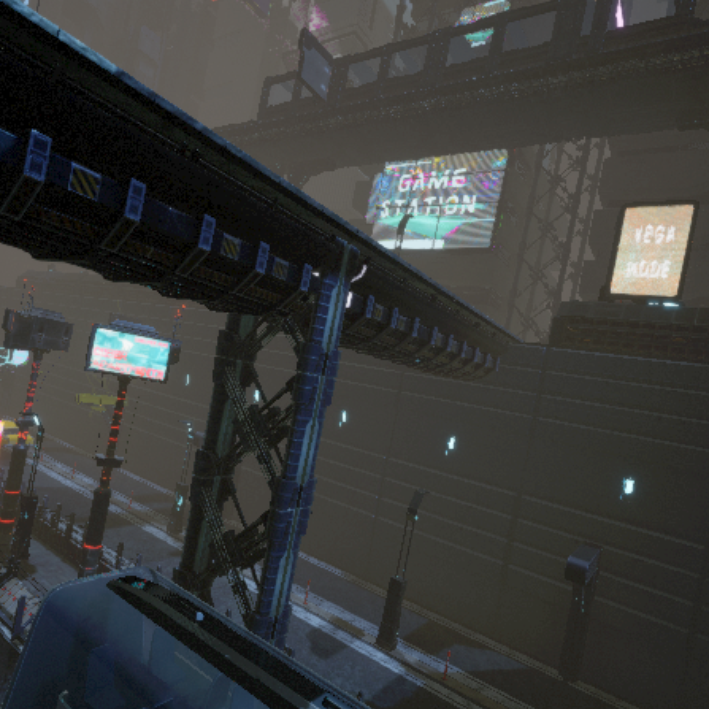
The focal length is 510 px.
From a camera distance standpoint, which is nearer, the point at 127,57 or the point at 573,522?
the point at 573,522

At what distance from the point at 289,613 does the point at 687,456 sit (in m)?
14.8

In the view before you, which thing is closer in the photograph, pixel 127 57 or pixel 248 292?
pixel 248 292

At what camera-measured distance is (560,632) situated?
19.7 meters

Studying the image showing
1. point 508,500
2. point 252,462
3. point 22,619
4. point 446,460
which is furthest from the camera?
point 252,462

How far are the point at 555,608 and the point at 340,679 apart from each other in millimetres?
9246

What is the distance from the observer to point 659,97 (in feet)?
76.4

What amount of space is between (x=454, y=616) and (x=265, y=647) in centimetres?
1332

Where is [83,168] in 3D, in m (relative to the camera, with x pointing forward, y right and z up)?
(6.24, -3.48, 2.37)

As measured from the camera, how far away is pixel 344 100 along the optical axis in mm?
29455

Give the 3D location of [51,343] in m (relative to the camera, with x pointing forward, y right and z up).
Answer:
(19.70, -12.53, 0.45)

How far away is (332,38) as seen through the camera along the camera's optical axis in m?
50.6

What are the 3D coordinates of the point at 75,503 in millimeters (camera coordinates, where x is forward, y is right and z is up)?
(25095, -14830, -7925)

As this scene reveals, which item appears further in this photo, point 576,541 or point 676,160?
point 676,160

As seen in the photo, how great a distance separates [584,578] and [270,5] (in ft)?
202

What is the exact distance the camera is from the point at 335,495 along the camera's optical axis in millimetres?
25134

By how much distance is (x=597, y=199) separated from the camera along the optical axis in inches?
2937

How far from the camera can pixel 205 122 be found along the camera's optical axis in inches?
2313

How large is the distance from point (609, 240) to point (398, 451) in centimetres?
1792

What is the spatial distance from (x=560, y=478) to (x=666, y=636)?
590cm

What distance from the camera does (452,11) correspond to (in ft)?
132

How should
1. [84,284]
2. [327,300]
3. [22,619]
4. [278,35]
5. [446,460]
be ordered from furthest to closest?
[278,35] > [84,284] > [446,460] > [22,619] > [327,300]

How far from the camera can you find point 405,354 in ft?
53.0
